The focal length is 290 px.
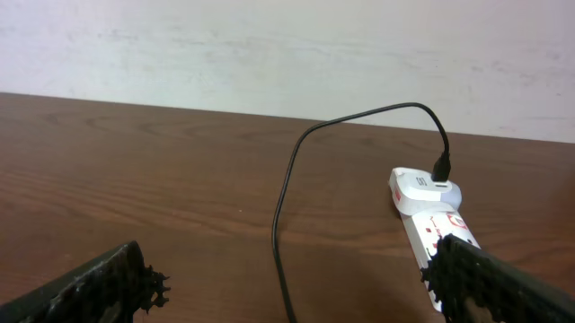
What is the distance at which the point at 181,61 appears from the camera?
58.7 cm

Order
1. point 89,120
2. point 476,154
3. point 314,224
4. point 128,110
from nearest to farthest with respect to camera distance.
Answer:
point 314,224 → point 476,154 → point 89,120 → point 128,110

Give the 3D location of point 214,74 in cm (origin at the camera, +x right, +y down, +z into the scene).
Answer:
(-14.4, -17.4, 59.5)

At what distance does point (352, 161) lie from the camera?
474mm

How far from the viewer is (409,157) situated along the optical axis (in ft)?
1.606

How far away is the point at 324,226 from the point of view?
1.131 feet

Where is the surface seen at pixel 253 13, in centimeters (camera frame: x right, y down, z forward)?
(-5.7, -26.7, 52.9)

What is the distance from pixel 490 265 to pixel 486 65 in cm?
59.6

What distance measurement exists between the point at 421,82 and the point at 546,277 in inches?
14.82

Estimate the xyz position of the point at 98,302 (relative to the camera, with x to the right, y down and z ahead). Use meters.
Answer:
(-0.047, 0.036, 0.074)

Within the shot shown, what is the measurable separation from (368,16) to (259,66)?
0.220 metres

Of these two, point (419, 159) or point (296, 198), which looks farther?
point (419, 159)

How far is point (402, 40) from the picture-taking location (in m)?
0.525

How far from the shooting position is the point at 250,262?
0.296m

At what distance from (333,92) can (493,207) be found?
1.100 ft

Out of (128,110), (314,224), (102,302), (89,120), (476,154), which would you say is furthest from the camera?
(128,110)

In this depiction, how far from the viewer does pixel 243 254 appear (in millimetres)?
304

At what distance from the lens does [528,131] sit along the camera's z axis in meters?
0.584

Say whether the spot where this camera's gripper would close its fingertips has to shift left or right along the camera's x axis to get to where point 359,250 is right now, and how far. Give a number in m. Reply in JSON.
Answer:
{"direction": "right", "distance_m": 0.081}

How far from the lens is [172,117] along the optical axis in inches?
23.46

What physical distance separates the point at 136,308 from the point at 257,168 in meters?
0.356

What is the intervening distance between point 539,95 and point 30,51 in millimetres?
1028

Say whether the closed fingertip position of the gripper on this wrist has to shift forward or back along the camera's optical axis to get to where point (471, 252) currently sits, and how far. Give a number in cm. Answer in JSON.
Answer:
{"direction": "back", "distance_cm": 1.9}

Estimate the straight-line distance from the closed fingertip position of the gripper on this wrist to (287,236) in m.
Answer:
0.239

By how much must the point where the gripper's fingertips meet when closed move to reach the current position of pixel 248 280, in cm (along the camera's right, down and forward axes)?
(-3.5, 8.0, 18.3)

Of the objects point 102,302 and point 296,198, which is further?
point 296,198

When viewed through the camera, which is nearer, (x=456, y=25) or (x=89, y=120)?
(x=456, y=25)
